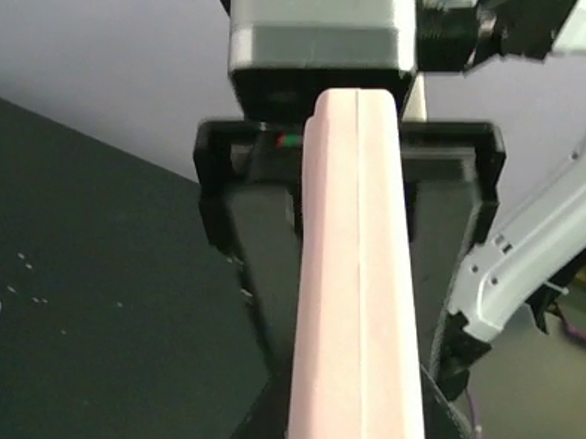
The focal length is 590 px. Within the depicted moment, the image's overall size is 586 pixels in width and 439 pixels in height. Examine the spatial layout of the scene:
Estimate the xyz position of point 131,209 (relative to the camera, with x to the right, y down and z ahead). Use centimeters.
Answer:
(-17.1, -1.2, 64.3)

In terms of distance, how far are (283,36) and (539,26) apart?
0.510 feet

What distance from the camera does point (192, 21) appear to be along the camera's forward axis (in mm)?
694

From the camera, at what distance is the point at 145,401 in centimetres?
47.3

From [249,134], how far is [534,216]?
31.4cm

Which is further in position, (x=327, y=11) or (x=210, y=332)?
(x=210, y=332)

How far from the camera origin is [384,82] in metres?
0.139

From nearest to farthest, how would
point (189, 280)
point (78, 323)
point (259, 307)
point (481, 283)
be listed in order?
1. point (259, 307)
2. point (481, 283)
3. point (78, 323)
4. point (189, 280)

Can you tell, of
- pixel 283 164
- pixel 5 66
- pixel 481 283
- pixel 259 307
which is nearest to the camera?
pixel 259 307

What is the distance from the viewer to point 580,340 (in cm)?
80.6

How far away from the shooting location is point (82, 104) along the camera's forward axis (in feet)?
2.511

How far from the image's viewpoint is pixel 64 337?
48.8 cm

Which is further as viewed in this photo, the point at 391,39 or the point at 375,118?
the point at 391,39

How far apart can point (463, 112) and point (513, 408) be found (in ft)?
1.151

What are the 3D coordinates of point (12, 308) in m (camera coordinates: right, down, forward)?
(-0.223, 0.071, 0.490)

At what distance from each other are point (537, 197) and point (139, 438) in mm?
349

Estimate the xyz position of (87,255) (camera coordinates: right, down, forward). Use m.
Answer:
(-0.191, 0.033, 0.566)

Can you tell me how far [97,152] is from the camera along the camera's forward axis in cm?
69.7

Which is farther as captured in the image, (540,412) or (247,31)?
(540,412)

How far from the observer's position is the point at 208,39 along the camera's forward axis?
2.308 feet

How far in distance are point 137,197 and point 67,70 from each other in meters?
0.210

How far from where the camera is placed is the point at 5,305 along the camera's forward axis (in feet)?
1.601

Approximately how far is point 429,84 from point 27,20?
1.607 feet
